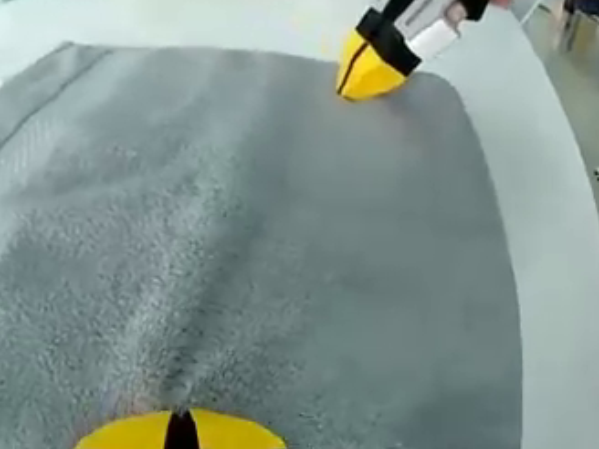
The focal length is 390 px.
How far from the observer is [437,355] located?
144 mm

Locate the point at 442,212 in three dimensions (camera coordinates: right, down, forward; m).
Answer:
(0.079, -0.007, 0.201)

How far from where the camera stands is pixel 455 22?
199mm

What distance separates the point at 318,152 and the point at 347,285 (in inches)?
3.40

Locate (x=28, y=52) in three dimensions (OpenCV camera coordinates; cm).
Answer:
(-26.1, -18.4, 29.3)

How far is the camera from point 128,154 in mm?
192

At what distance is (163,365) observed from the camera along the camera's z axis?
120mm

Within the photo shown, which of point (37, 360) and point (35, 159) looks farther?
point (35, 159)

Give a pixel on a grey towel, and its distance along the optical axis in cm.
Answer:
(176,232), 16.1 cm

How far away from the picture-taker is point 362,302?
0.154m

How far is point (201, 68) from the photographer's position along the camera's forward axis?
271 millimetres

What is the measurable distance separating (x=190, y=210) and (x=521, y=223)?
196 mm

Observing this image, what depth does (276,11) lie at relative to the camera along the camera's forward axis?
0.401 metres

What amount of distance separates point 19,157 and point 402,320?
0.722 ft

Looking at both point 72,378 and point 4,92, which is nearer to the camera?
point 72,378

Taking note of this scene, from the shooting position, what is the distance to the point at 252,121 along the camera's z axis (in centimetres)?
22.6

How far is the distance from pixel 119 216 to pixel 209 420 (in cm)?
10.7

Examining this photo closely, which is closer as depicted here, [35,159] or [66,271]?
[66,271]
